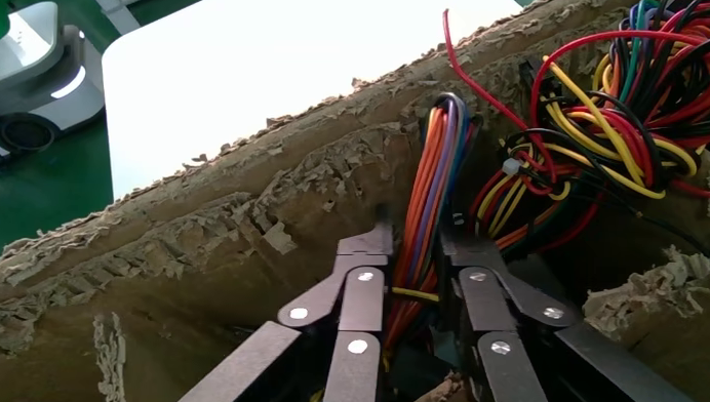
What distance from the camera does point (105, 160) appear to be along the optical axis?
158.4 cm

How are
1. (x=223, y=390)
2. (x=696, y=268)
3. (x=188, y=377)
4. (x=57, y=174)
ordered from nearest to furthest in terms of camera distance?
(x=223, y=390) → (x=696, y=268) → (x=188, y=377) → (x=57, y=174)

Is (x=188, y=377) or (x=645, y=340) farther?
(x=188, y=377)

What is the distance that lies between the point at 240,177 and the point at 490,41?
0.334 feet

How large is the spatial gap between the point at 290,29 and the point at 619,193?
61.2 centimetres

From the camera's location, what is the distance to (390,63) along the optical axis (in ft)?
1.862

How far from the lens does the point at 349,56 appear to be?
0.595 metres

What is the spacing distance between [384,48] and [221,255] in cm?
47.1

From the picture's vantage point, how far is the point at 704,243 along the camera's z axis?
0.131m

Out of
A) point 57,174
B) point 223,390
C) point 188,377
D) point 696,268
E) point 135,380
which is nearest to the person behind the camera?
point 223,390

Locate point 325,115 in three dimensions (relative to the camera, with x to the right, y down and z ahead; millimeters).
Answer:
(-10, -30, 159)

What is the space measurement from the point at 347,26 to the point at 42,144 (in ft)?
4.995

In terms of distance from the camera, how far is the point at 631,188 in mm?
127

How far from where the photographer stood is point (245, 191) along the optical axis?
6.45 inches

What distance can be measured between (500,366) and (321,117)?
4.16 inches

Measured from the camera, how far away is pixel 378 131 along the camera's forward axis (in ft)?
0.542

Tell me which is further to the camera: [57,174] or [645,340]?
[57,174]

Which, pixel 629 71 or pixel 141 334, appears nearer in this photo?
pixel 629 71

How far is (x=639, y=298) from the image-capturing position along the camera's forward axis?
0.409 feet

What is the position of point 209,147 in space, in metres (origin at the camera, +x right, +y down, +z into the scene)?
(-0.182, -0.068, 0.579)

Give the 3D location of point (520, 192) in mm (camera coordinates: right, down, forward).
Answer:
(63, -3, 167)

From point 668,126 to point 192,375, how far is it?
0.632 ft

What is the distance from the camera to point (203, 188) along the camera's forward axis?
0.524 feet
